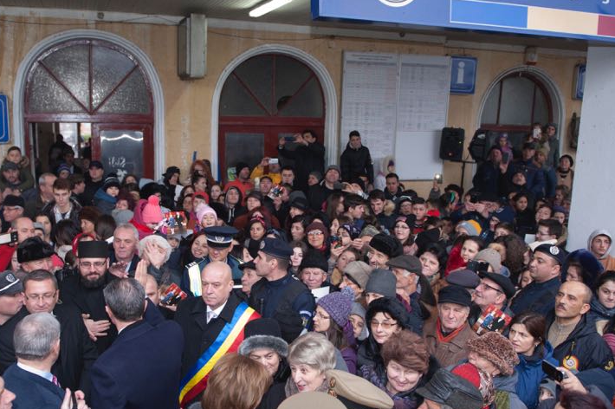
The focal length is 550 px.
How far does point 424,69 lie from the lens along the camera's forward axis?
11877mm

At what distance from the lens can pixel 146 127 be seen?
971 centimetres

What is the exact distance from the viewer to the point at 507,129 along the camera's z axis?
43.3 feet

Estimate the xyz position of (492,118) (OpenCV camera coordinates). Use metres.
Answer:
(4.22, -1.97, 13.09)

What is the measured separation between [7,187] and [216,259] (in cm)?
451

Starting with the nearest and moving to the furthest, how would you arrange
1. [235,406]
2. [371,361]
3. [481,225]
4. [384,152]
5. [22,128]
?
[235,406], [371,361], [481,225], [22,128], [384,152]

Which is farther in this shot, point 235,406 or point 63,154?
point 63,154

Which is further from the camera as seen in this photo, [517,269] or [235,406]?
[517,269]

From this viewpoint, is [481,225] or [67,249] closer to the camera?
[67,249]

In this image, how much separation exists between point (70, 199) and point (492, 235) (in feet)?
16.1

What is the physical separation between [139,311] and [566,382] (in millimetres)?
2264

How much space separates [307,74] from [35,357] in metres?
9.11

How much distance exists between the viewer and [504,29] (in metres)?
4.00

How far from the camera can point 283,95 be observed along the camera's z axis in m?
10.8

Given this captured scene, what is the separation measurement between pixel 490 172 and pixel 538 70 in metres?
3.90

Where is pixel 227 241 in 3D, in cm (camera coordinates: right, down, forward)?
(-67, 31, 461)

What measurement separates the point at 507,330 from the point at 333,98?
7797 millimetres

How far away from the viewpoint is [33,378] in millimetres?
2542

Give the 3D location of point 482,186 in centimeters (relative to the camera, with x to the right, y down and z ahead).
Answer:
(330, -33, 1075)

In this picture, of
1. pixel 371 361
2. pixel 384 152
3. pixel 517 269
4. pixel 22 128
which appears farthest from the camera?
pixel 384 152

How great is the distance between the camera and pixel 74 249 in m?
4.77

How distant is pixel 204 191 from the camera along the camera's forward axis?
7958 millimetres

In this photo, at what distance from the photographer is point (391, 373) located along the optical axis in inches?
114
